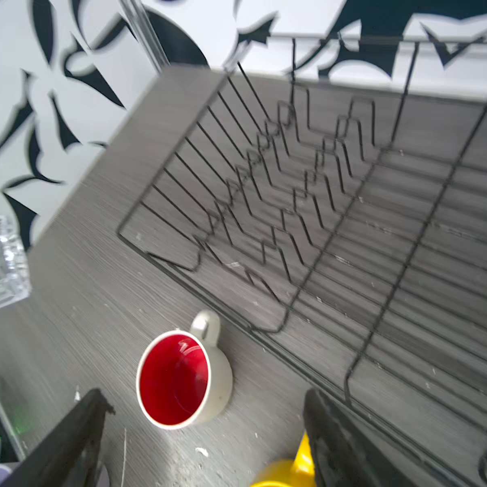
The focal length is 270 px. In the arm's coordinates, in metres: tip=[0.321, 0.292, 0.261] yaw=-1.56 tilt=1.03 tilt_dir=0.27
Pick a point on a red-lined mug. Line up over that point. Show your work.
Red-lined mug: at (184, 371)
Going straight down, the gripper lands at: (292, 404)
Error right in the picture: about -0.127 m
Error up in the picture: about 0.036 m
Picture right, in the arm's axes = (cos(yaw), sin(yaw)) = (cos(-1.56), sin(-1.56)) = (0.011, -1.000)
Picture up, in the arm's axes = (-sin(yaw), cos(yaw)) = (1.000, 0.011)
Move = error right * picture right + error up * picture up = -0.127 * (0.011, -1.000) + 0.036 * (1.000, 0.011) = (0.035, 0.127) m
Target = tip + move = (0.321, 0.292) + (0.035, 0.127) = (0.356, 0.419) m
Distance to move = sqrt(0.035^2 + 0.127^2) = 0.132 m
Lined up before the move (within 0.02 m)? 0.132 >= 0.02, so no
